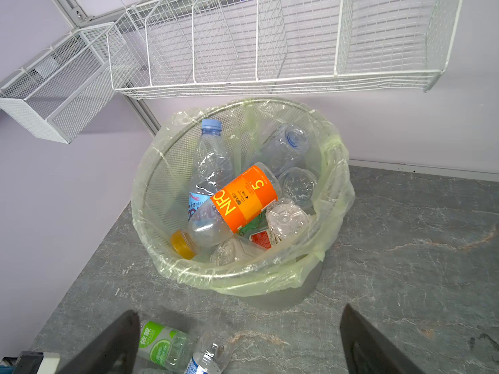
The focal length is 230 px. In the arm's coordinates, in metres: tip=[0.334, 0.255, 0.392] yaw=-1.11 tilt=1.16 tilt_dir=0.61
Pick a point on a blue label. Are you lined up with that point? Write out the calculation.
Blue label: at (196, 199)
Going straight down, the gripper lands at: (307, 367)
Gap right in the picture: about -0.114 m
Gap up in the picture: about 0.192 m
Picture right, in the arm's axes = (cos(yaw), sin(yaw)) = (cos(-1.11), sin(-1.11)) = (0.445, -0.896)
Picture up, in the arm's axes = (-sin(yaw), cos(yaw)) = (0.896, 0.445)
Move = gap right * picture right + gap up * picture up = -0.114 * (0.445, -0.896) + 0.192 * (0.896, 0.445) = (0.121, 0.188) m
Target = tip + move = (0.334, 0.255) + (0.121, 0.188) = (0.455, 0.443) m
Distance to move = sqrt(0.121^2 + 0.188^2) = 0.224 m
Lined up (within 0.02 m)? 0.224 >= 0.02, so no
